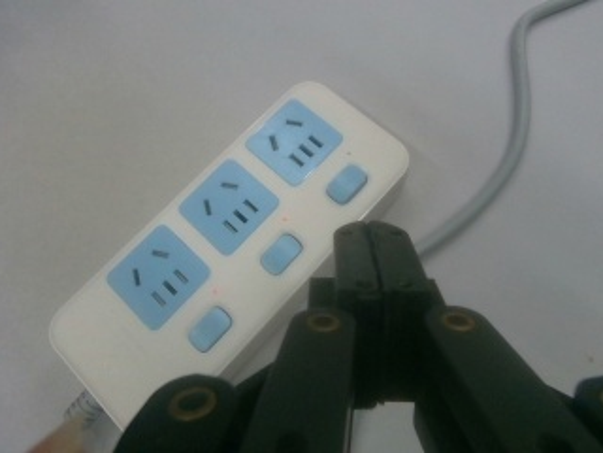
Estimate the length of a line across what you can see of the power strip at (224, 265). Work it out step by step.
Physical size ~ 16.3 cm
Edge pixels: (93, 393), (371, 122)
Apparent size = sqrt((371 - 93)**2 + (393 - 122)**2) = 388 px
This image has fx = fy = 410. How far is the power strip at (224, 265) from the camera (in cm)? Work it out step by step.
Depth = focal length * physical size / apparent size = 410 * 16.3 / 388 = 17.2 cm
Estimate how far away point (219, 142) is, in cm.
22.4
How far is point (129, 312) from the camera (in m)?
0.169
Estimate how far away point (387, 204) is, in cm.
19.8
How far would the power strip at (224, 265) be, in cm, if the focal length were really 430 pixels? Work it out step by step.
Depth = focal length * physical size / apparent size = 430 * 16.3 / 388 = 18.1 cm
